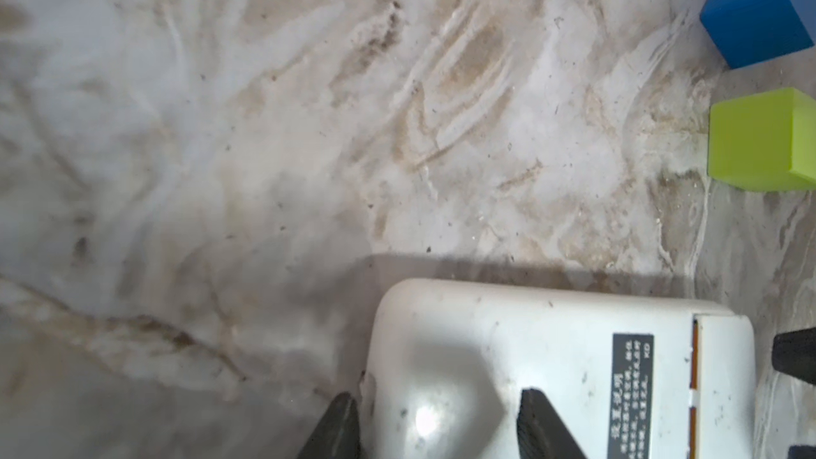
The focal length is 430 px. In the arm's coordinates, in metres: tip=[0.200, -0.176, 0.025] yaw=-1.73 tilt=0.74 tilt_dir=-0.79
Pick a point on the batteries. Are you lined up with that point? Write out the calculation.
Batteries: at (696, 358)
Spot straight below the gripper: (434, 423)
Error right in the image ≈ 0.092 m
Error up in the image ≈ 0.001 m
Image right, in the arm's axes = (cos(yaw), sin(yaw)) = (cos(-1.73), sin(-1.73)) = (-0.159, -0.987)
Image up, in the arm's axes = (-sin(yaw), cos(yaw)) = (0.987, -0.159)
Move = error right · image right + error up · image up = 0.092 · (-0.159, -0.987) + 0.001 · (0.987, -0.159) = (-0.014, -0.091) m
New position = tip + move = (0.200, -0.176) + (-0.014, -0.091) = (0.186, -0.267) m
Distance to move = √((-0.014)² + (-0.091)²) = 0.092 m
Lined up (within 0.02 m)? 0.092 ≥ 0.02, so no
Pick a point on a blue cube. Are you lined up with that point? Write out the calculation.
Blue cube: at (766, 1)
Spot straight below the gripper: (434, 423)
Error right in the image ≈ 0.135 m
Error up in the image ≈ 0.118 m
Image right, in the arm's axes = (cos(yaw), sin(yaw)) = (cos(-1.73), sin(-1.73)) = (-0.159, -0.987)
Image up, in the arm's axes = (-sin(yaw), cos(yaw)) = (0.987, -0.159)
Move = error right · image right + error up · image up = 0.135 · (-0.159, -0.987) + 0.118 · (0.987, -0.159) = (0.095, -0.152) m
New position = tip + move = (0.200, -0.176) + (0.095, -0.152) = (0.295, -0.328) m
Distance to move = √(0.095² + (-0.152)²) = 0.179 m
Lined up (within 0.02 m)? 0.179 ≥ 0.02, so no
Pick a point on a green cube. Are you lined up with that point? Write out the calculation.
Green cube: at (768, 140)
Spot straight below the gripper: (434, 423)
Error right in the image ≈ 0.134 m
Error up in the image ≈ 0.068 m
Image right, in the arm's axes = (cos(yaw), sin(yaw)) = (cos(-1.73), sin(-1.73)) = (-0.159, -0.987)
Image up, in the arm's axes = (-sin(yaw), cos(yaw)) = (0.987, -0.159)
Move = error right · image right + error up · image up = 0.134 · (-0.159, -0.987) + 0.068 · (0.987, -0.159) = (0.046, -0.143) m
New position = tip + move = (0.200, -0.176) + (0.046, -0.143) = (0.246, -0.319) m
Distance to move = √(0.046² + (-0.143)²) = 0.150 m
Lined up (within 0.02 m)? 0.150 ≥ 0.02, so no
